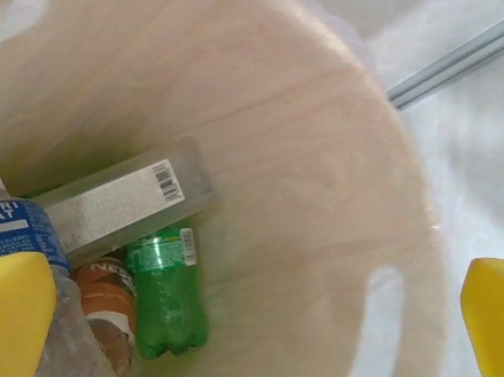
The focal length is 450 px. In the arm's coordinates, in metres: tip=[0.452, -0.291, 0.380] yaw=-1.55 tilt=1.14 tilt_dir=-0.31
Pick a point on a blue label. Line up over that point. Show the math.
Blue label: pixel (4, 227)
Going straight down, the gripper lands at: (60, 337)
Error right in the image: about -0.036 m
Error up in the image: about 0.054 m
Image right, in the arm's axes = (cos(yaw), sin(yaw)) = (cos(-1.55), sin(-1.55)) = (0.021, -1.000)
Image up, in the arm's axes = (-sin(yaw), cos(yaw)) = (1.000, 0.021)
Move = error right * image right + error up * image up = -0.036 * (0.021, -1.000) + 0.054 * (1.000, 0.021) = (0.053, 0.037) m
Target = tip + move = (0.452, -0.291) + (0.053, 0.037) = (0.505, -0.254) m
Distance to move = sqrt(0.053^2 + 0.037^2) = 0.065 m
Lined up before moving (within 0.02 m)? 0.065 >= 0.02, so no
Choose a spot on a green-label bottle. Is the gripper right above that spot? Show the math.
Green-label bottle: pixel (161, 260)
Going straight down, the gripper lands at: (60, 337)
Error right in the image: about 0.088 m
Error up in the image: about 0.071 m
Image right, in the arm's axes = (cos(yaw), sin(yaw)) = (cos(-1.55), sin(-1.55)) = (0.021, -1.000)
Image up, in the arm's axes = (-sin(yaw), cos(yaw)) = (1.000, 0.021)
Move = error right * image right + error up * image up = 0.088 * (0.021, -1.000) + 0.071 * (1.000, 0.021) = (0.073, -0.087) m
Target = tip + move = (0.452, -0.291) + (0.073, -0.087) = (0.525, -0.378) m
Distance to move = sqrt(0.073^2 + (-0.087)^2) = 0.114 m
Lined up (within 0.02 m)? 0.114 >= 0.02, so no
